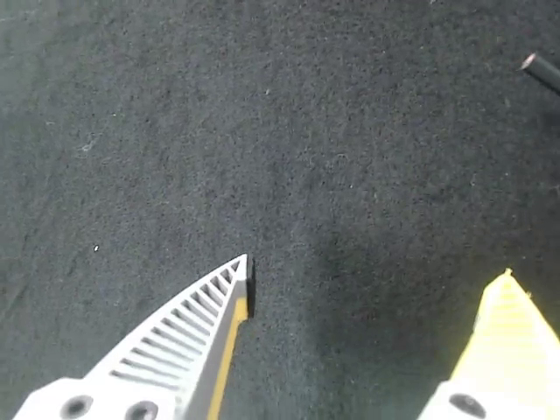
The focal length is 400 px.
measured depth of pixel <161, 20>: 194 millimetres.
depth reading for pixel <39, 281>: 188 millimetres.
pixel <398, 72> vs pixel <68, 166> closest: Pixel <398, 72>.
